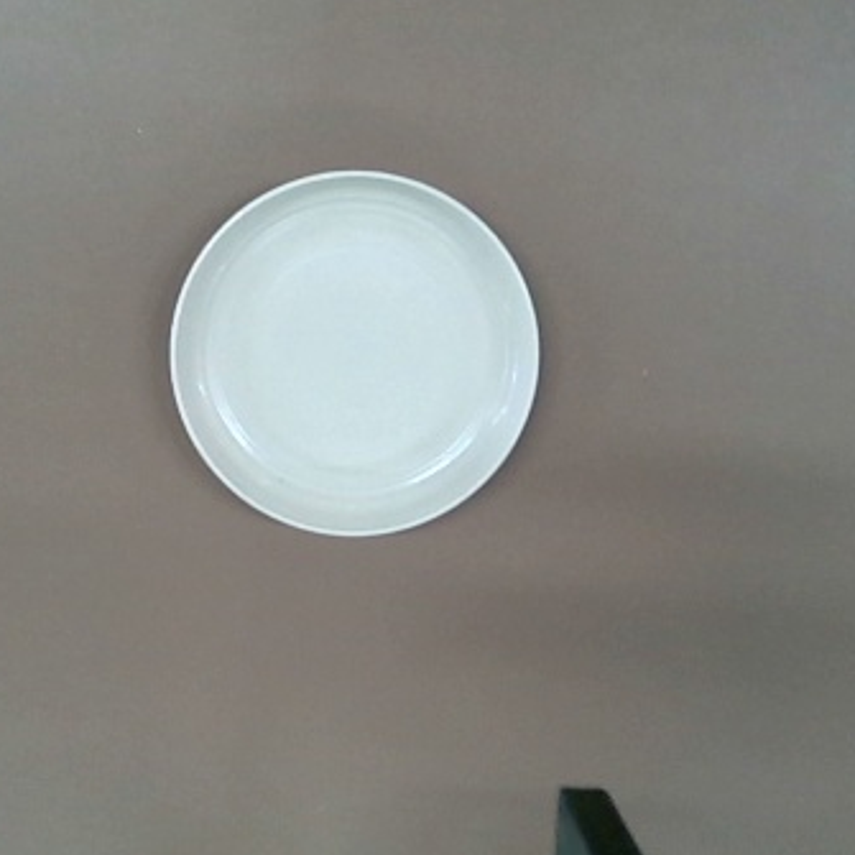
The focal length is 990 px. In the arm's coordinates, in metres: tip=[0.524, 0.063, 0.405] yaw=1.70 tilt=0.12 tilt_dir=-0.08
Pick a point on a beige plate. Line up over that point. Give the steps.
Beige plate: pixel (356, 356)
Going straight down, the gripper lands at: (331, 391)
Gap right in the picture ≈ 0.014 m
Gap up in the picture ≈ 0.019 m
Picture right, in the arm's axes = (cos(yaw), sin(yaw)) = (cos(1.70), sin(1.70)) = (-0.129, 0.992)
Picture up, in the arm's axes = (-sin(yaw), cos(yaw)) = (-0.992, -0.129)
Move = gap right · picture right + gap up · picture up = 0.014 · (-0.129, 0.992) + 0.019 · (-0.992, -0.129) = (-0.021, 0.011) m
Goal = tip + move = (0.524, 0.063) + (-0.021, 0.011) = (0.503, 0.074) m
Distance to move = √((-0.021)² + 0.011²) = 0.024 m
Already lined up (within 0.02 m)? 0.024 ≥ 0.02, so no
